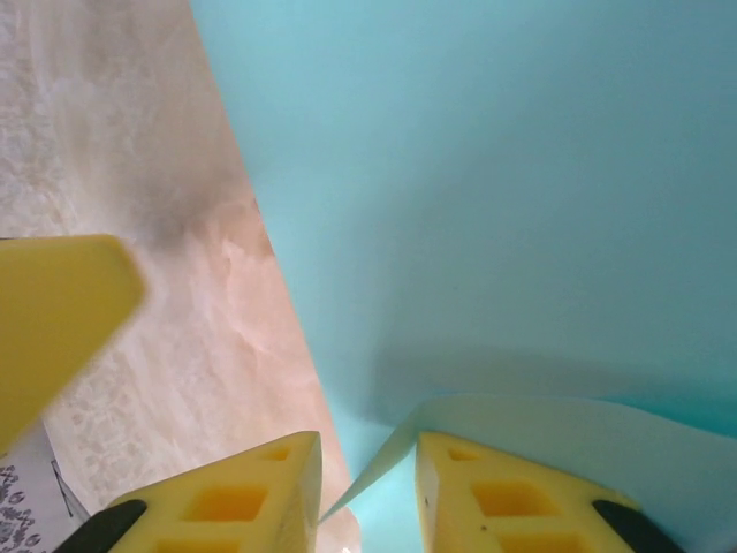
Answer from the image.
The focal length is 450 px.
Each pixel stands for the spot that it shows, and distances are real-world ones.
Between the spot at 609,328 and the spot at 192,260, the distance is 11.7 centimetres.
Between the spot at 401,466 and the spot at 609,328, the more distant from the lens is the spot at 401,466.
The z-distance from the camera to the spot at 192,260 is 13.8 centimetres.
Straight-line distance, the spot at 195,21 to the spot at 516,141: 8.5 centimetres.
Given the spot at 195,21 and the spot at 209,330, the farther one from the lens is the spot at 209,330.
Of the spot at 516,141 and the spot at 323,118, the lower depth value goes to the spot at 516,141.
